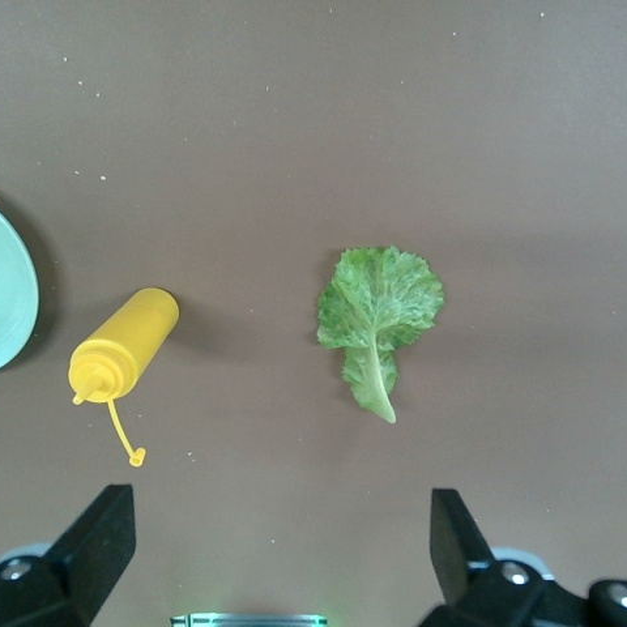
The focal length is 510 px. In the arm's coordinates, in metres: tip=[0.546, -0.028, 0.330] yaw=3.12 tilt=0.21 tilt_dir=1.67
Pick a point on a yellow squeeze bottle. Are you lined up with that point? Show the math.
Yellow squeeze bottle: pixel (110, 362)
Where the gripper would land: (295, 265)
Error right in the picture ~ -0.124 m
Error up in the picture ~ -0.029 m
Picture right, in the arm's axes = (cos(yaw), sin(yaw)) = (cos(3.12), sin(3.12)) = (-1.000, 0.022)
Picture up, in the arm's axes = (-sin(yaw), cos(yaw)) = (-0.022, -1.000)
Move = error right * picture right + error up * picture up = -0.124 * (-1.000, 0.022) + (-0.029) * (-0.022, -1.000) = (0.125, 0.026) m
Target = tip + move = (0.546, -0.028) + (0.125, 0.026) = (0.671, -0.002) m
Length of the move = sqrt(0.125**2 + 0.026**2) = 0.128 m
Lined up (within 0.02 m)? 0.128 >= 0.02, so no
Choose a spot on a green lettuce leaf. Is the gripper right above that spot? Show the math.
Green lettuce leaf: pixel (383, 297)
Where the gripper would land: (295, 265)
Error right in the picture ~ 0.081 m
Error up in the picture ~ -0.026 m
Picture right, in the arm's axes = (cos(yaw), sin(yaw)) = (cos(3.12), sin(3.12)) = (-1.000, 0.022)
Picture up, in the arm's axes = (-sin(yaw), cos(yaw)) = (-0.022, -1.000)
Move = error right * picture right + error up * picture up = 0.081 * (-1.000, 0.022) + (-0.026) * (-0.022, -1.000) = (-0.080, 0.028) m
Target = tip + move = (0.546, -0.028) + (-0.080, 0.028) = (0.466, 0.000) m
Length of the move = sqrt((-0.080)**2 + 0.028**2) = 0.085 m
Lined up (within 0.02 m)? 0.085 >= 0.02, so no
